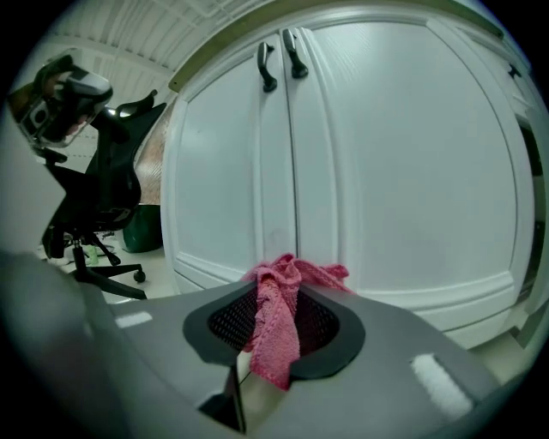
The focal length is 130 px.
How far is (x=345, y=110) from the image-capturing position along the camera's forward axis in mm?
80

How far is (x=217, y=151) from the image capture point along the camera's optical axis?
15.3 cm

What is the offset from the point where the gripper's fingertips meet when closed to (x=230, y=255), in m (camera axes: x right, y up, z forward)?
(-0.047, 0.007, 0.040)

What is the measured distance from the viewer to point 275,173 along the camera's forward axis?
0.111 metres

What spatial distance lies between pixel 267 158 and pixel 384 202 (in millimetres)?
103

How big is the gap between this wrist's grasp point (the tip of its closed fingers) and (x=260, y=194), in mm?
76

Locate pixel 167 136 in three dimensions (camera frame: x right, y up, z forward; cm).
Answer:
(-27.7, 20.5, 24.2)

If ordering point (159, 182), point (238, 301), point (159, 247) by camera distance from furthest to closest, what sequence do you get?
point (159, 182) → point (159, 247) → point (238, 301)

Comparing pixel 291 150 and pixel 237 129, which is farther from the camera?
pixel 237 129

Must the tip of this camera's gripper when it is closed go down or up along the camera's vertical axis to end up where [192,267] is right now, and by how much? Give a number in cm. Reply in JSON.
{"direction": "down", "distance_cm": 3.4}

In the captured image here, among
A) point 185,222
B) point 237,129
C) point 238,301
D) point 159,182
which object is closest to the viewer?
point 238,301

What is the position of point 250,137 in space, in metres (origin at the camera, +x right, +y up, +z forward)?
(-0.028, 0.085, 0.125)

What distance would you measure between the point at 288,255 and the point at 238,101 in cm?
19.7

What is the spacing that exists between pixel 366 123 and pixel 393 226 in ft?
0.260

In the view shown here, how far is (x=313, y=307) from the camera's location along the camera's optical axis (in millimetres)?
70

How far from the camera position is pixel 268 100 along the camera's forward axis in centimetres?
11.2

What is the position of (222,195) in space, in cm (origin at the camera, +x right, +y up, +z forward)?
(-6.4, 2.5, 14.8)

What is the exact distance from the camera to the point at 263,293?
0.090m

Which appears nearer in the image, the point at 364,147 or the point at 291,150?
the point at 364,147

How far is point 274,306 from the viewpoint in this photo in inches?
3.21

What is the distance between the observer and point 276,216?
0.112 metres

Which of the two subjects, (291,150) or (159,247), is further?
(159,247)

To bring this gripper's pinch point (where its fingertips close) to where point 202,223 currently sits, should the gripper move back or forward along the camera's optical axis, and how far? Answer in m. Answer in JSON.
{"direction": "forward", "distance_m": 0.066}

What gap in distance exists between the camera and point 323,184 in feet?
0.301

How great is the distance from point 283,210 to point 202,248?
5.63 inches

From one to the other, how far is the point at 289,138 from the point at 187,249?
0.234m

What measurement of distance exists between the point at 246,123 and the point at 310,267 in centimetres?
16.4
